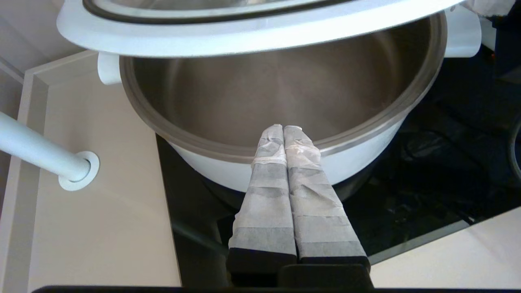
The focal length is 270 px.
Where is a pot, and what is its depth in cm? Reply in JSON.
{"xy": [201, 88], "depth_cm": 36.0}
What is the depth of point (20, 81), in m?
0.443
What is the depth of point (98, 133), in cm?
37.8
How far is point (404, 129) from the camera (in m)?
0.322
